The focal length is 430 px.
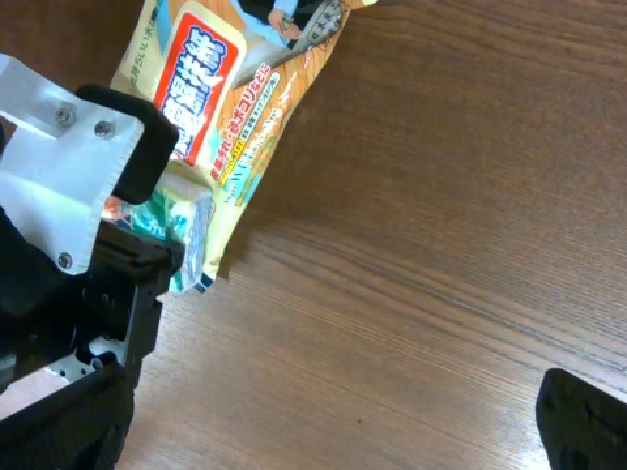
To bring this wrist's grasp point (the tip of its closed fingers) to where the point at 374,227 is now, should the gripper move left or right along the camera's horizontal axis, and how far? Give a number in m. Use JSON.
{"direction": "right", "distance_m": 0.035}

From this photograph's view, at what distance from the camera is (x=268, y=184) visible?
29.2 centimetres

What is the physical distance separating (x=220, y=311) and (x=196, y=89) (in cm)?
16.0

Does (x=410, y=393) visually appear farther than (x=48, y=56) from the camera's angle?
No

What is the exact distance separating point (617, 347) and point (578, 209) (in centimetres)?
8.5

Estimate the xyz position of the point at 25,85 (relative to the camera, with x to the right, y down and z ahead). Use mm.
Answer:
(-113, -59, 171)

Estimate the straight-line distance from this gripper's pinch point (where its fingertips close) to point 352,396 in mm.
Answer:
223

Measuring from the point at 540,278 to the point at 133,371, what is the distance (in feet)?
0.73

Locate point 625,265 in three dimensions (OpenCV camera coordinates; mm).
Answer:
(174, 17, 227)

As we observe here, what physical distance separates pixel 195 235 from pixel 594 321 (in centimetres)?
25.2

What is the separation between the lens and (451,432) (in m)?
0.28

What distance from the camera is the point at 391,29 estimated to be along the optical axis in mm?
246

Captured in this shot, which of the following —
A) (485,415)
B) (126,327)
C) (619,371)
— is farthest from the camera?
(485,415)

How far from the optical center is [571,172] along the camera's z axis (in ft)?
0.75

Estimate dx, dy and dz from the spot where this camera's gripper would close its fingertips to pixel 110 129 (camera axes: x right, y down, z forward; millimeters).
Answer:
(-85, -76, 76)

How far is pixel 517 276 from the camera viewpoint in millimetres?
248

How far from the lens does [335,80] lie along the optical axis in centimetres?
26.3

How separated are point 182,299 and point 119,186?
0.16 m

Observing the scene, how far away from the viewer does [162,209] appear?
0.28 m

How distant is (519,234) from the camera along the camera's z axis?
24.3cm

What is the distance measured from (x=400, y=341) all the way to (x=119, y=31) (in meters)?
0.29

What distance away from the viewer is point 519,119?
9.13 inches

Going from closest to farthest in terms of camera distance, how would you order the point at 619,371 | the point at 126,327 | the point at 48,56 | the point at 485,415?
the point at 126,327 → the point at 619,371 → the point at 485,415 → the point at 48,56

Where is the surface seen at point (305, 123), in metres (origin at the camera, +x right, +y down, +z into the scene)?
(-0.005, -0.072, 0.275)

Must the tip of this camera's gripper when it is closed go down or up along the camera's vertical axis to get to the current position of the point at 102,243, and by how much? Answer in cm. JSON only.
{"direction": "up", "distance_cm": 3.1}

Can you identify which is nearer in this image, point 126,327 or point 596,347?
point 126,327

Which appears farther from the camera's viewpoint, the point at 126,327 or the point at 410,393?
the point at 410,393
